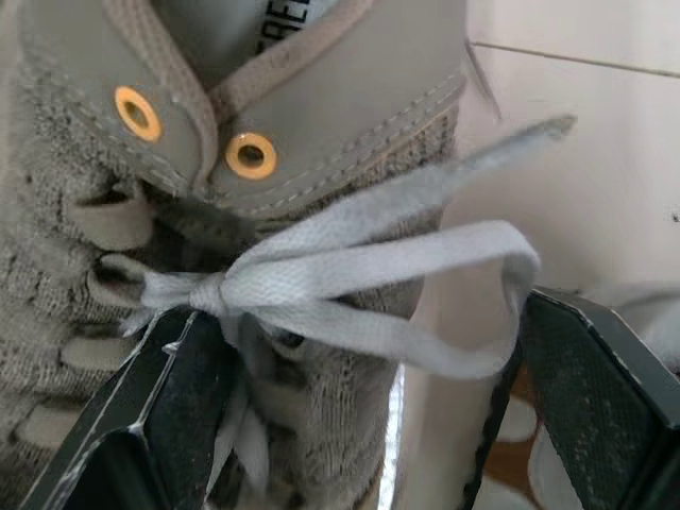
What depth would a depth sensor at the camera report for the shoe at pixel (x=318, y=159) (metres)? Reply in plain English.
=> From where the picture was taken, the shoe at pixel (x=318, y=159) is about 0.069 meters away.
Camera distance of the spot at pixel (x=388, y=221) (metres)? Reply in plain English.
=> The camera sees the spot at pixel (x=388, y=221) at a depth of 0.067 meters.
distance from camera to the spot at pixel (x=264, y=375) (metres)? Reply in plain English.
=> The image puts the spot at pixel (x=264, y=375) at a depth of 0.081 meters.
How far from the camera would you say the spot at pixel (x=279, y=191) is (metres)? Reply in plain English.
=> The spot at pixel (x=279, y=191) lies at roughly 0.072 meters from the camera.
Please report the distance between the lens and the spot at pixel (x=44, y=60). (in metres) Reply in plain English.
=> The camera depth at the spot at pixel (x=44, y=60) is 0.063 meters.
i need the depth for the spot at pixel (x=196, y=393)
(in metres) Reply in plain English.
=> Measured from the camera, the spot at pixel (x=196, y=393) is 0.074 meters away.
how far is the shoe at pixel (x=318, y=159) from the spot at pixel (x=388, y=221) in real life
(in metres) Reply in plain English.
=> The spot at pixel (x=388, y=221) and the shoe at pixel (x=318, y=159) are 0.016 meters apart.
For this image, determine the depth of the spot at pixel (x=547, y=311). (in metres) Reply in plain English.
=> The camera's distance to the spot at pixel (x=547, y=311) comes out to 0.082 meters.
